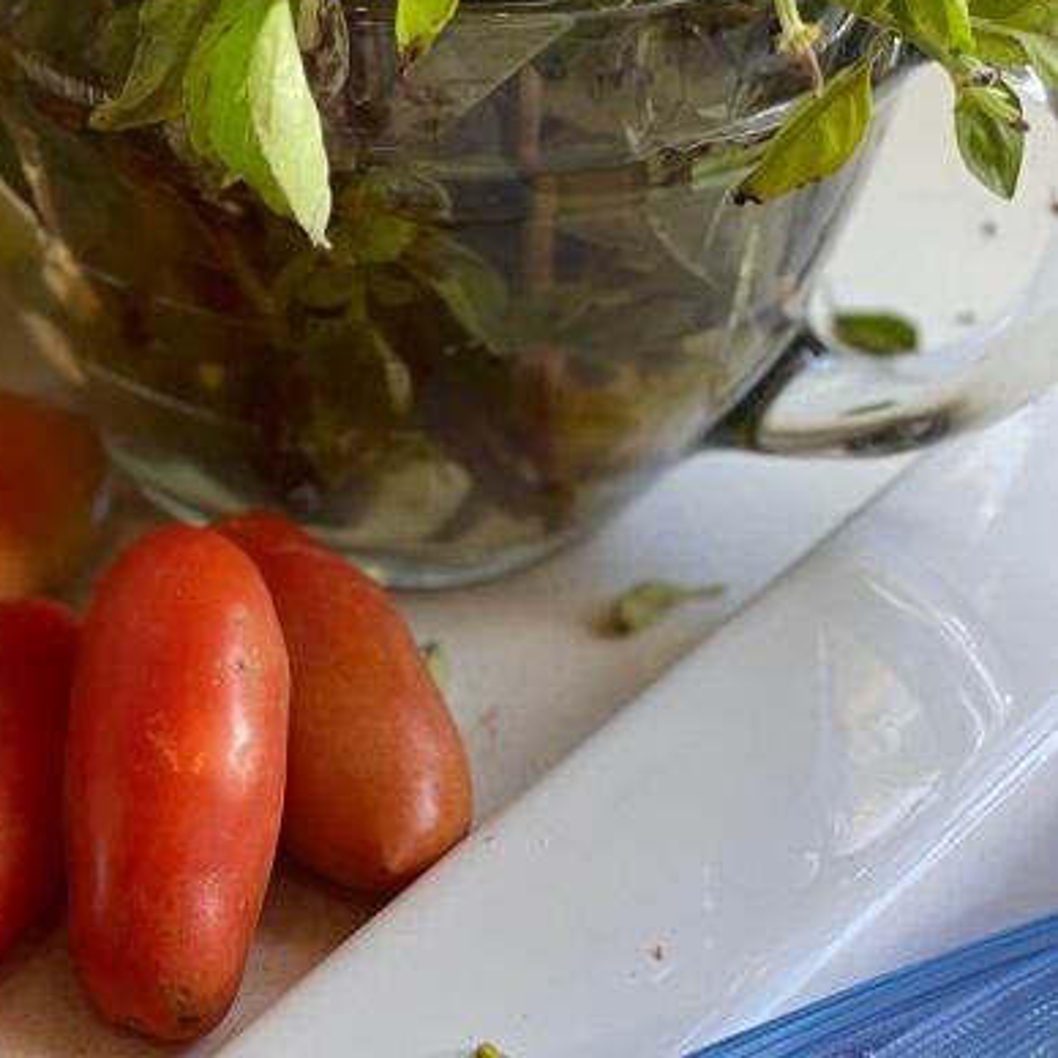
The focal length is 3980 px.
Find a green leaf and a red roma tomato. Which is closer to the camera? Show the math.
Green leaf: pixel (260, 107), depth ≈ 47.5 cm
Red roma tomato: pixel (173, 781), depth ≈ 54.8 cm
Comparison: 47.5 < 54.8
Answer: green leaf
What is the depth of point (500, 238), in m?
0.571
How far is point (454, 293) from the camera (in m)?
0.575
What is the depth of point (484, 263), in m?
0.573
